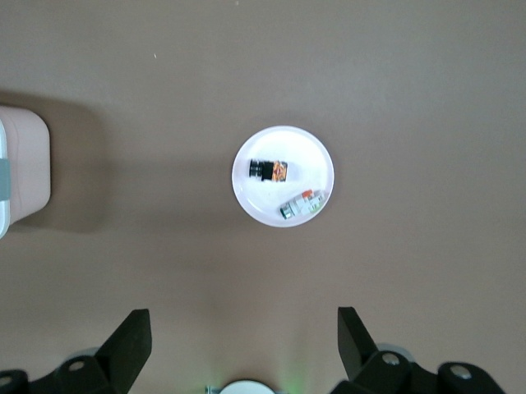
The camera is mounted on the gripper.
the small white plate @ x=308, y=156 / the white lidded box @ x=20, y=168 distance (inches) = 19.0
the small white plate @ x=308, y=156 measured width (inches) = 7.3
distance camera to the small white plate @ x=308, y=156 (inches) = 22.7
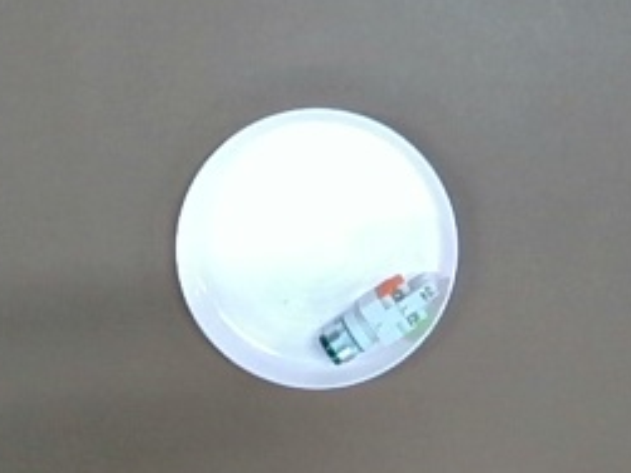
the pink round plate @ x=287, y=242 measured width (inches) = 7.4
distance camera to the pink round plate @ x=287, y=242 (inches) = 25.5
